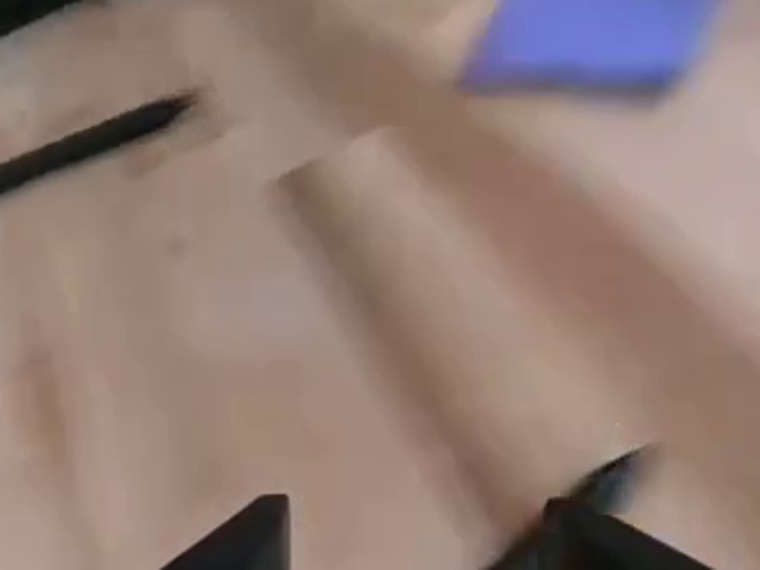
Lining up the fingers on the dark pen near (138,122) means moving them 10.1cm to the left and 5.3cm up.
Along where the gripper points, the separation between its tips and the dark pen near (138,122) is 23.3cm.
